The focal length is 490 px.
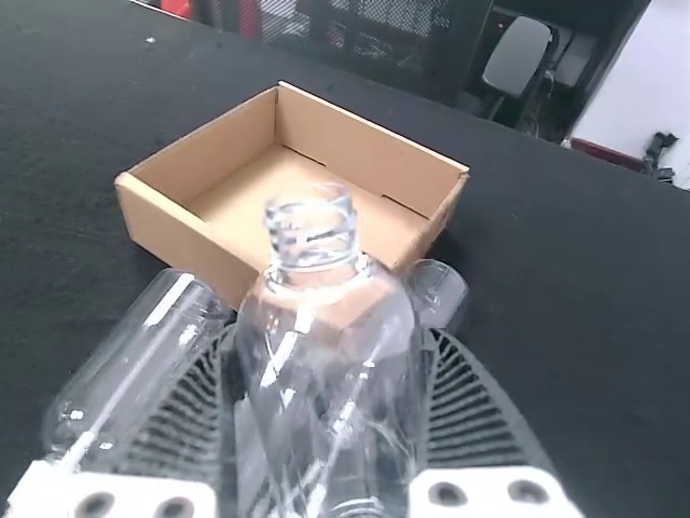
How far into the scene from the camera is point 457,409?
9.5 cm

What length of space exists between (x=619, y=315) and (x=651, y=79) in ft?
5.186

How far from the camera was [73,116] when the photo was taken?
0.368 m

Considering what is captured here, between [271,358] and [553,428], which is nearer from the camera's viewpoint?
[271,358]

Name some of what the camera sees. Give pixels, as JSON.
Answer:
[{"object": "bottle", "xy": [321, 335]}]

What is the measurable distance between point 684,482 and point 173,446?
0.270 metres

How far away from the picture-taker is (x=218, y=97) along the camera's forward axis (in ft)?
1.338

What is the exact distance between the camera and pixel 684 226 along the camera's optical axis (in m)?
0.374

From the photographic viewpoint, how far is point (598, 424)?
261 millimetres

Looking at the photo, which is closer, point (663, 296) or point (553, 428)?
point (553, 428)

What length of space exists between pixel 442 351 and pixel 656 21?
179.6cm

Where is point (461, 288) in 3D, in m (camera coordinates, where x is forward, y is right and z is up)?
(0.282, 0.071, -0.019)

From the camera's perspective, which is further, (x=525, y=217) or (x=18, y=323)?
(x=525, y=217)

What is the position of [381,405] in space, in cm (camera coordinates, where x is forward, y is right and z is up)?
(10.7, 0.9, -3.3)

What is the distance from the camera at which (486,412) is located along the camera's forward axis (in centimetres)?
9.3

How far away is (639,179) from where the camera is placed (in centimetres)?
40.5

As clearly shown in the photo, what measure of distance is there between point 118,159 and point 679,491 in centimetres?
38.7

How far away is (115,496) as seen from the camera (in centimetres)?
7.5
